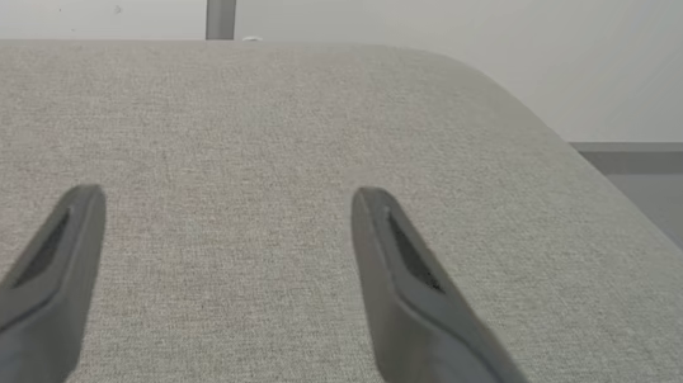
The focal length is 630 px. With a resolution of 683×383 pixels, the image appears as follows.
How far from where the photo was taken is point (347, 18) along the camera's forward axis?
2.480ft

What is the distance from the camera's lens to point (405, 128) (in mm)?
413

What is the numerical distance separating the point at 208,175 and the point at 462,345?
0.853ft

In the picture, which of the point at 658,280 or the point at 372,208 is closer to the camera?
the point at 372,208

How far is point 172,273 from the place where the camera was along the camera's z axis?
27.0cm

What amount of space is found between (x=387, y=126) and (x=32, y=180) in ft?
0.720

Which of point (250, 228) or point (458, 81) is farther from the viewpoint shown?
point (458, 81)

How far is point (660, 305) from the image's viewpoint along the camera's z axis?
0.333m

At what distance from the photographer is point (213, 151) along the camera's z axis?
34.4cm

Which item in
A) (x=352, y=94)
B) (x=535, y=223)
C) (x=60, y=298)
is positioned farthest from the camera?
(x=352, y=94)

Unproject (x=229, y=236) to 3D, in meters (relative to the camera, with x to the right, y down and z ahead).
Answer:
(-0.052, 0.021, 0.294)

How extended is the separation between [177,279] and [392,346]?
19.4cm

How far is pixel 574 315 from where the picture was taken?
0.311m

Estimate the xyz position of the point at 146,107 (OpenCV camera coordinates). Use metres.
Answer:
(-0.117, -0.050, 0.367)

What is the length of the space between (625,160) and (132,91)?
104.1 cm

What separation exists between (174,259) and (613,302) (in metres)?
0.203

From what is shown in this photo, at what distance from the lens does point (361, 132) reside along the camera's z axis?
0.394m

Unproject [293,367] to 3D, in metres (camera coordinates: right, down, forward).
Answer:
(-0.019, 0.066, 0.251)

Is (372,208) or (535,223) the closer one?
(372,208)

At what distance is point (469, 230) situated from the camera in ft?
1.124

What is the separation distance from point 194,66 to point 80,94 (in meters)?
0.088

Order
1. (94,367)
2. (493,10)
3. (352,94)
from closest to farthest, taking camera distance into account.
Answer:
(94,367)
(352,94)
(493,10)

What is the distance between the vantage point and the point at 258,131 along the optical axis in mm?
371
